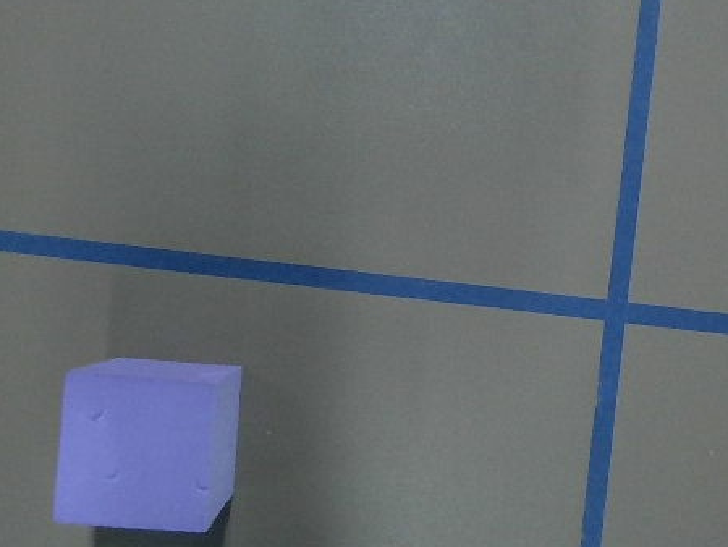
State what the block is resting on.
The block is resting on a flat grey surface.
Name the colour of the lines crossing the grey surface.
The lines are blue.
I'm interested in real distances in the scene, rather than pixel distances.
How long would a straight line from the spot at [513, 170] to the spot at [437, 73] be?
0.060 m.
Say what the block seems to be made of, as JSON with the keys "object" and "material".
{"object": "block", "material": "seems to be foam or plastic"}
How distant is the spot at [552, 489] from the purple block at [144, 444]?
0.190 m.
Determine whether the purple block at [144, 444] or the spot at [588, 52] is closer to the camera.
The purple block at [144, 444].
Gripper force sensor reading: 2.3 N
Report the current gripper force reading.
The gripper force sensor reads 2.3 N.
